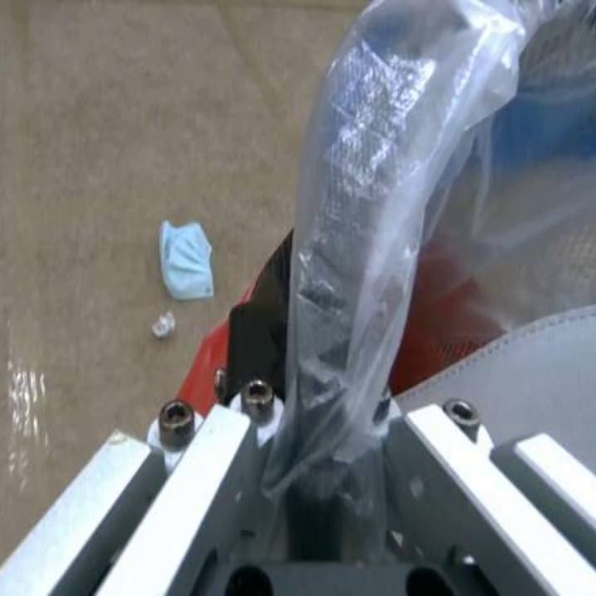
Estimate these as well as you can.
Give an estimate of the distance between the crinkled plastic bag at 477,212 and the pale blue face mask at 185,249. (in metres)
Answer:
0.512 metres
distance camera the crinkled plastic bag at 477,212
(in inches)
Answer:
6.7 inches
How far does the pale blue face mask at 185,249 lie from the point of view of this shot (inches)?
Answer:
25.2 inches
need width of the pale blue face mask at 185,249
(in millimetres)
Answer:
81 millimetres
